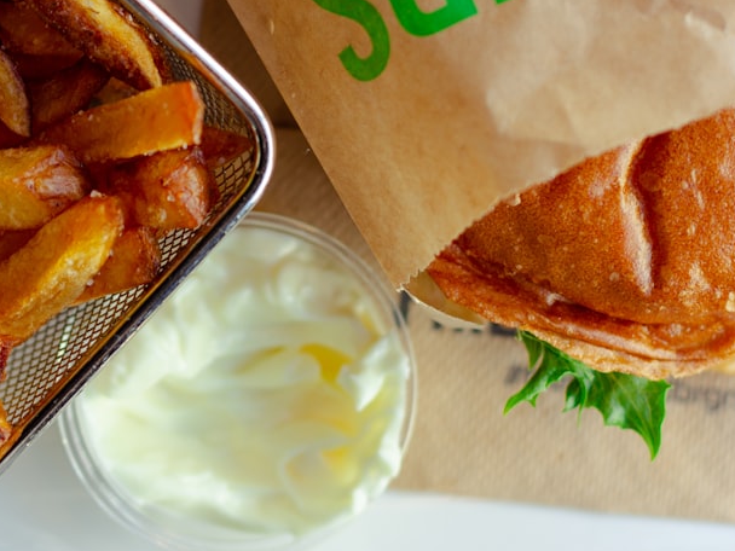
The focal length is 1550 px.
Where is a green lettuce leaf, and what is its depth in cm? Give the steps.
Position in the image: (595, 392)
Endpoints: (527, 364), (661, 418)
Span in the image = sqrt((661 - 527)^2 + (418 - 364)^2) = 144 px
Real span ≈ 3.2 cm
Depth = focal length * real span / span in the image = 1550 * 3.2 / 144 = 34.4 cm
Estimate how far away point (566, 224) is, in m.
0.29
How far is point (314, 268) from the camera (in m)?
0.34
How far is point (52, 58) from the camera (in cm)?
30.2
